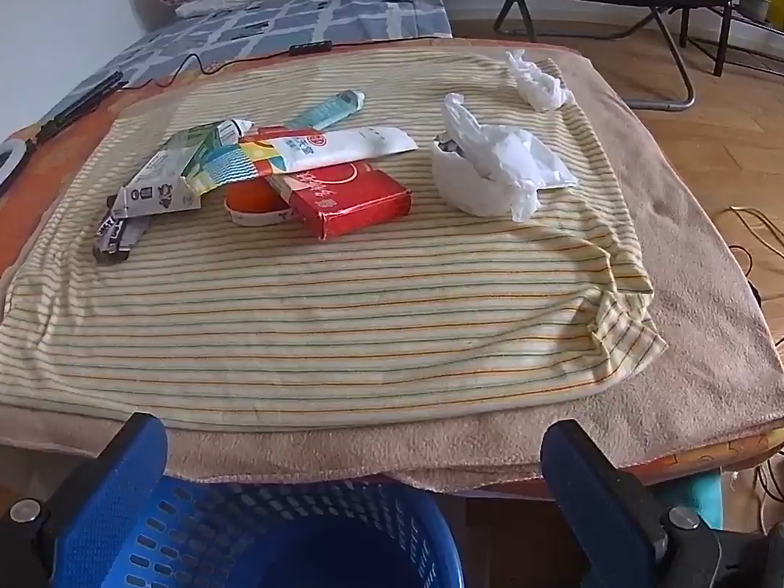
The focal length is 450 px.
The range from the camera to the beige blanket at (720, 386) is 7.8 in.
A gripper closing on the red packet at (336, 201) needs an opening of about 3.2 in.
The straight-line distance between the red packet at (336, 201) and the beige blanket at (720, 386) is 10.7 in.
